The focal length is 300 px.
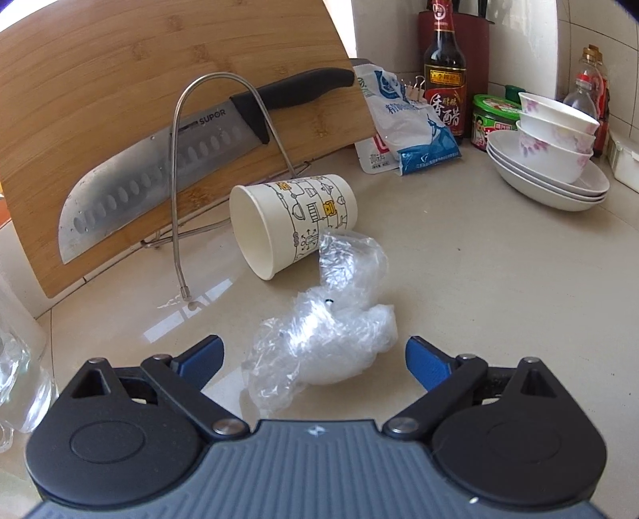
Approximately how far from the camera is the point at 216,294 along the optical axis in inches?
8.62

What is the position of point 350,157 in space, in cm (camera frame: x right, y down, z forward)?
(4.6, -15.2, 38.6)

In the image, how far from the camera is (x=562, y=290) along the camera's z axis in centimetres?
17.9

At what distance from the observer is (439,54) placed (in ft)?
1.046

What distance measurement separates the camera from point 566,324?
0.514 feet

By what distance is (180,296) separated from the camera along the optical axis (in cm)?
22.1

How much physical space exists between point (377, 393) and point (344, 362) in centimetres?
3.9

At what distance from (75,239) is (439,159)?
392mm

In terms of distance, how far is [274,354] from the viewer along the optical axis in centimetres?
12.9

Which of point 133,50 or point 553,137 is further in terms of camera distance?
point 553,137

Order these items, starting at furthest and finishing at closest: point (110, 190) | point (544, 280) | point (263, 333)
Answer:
point (544, 280), point (110, 190), point (263, 333)

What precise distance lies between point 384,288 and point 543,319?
0.123m

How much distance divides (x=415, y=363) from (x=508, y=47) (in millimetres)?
569

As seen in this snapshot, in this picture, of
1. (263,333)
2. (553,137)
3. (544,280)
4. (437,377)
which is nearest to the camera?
(437,377)

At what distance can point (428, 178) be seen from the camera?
325 millimetres

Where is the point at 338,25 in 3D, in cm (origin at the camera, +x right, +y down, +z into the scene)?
(3.3, -35.9, 32.9)

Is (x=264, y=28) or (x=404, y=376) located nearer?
(x=404, y=376)

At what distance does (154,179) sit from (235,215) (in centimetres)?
6.9

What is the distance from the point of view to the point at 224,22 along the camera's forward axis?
18.8 centimetres

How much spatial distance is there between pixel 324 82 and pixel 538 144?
0.238 metres

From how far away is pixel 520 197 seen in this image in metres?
0.283

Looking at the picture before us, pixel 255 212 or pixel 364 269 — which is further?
pixel 255 212

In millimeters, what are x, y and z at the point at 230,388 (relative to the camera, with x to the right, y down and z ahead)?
(-50, 70, 160)
